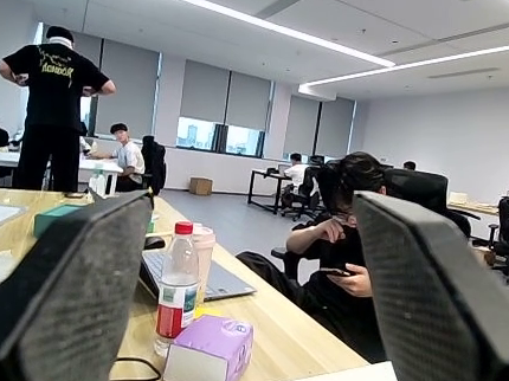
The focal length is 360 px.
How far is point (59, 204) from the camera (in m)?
1.20
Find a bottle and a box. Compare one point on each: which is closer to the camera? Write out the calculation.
Bottle: pixel (179, 282), depth ≈ 54.8 cm
Box: pixel (211, 354), depth ≈ 46.9 cm
Comparison: 46.9 < 54.8
Answer: box
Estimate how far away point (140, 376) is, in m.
0.48
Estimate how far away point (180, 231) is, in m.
0.57
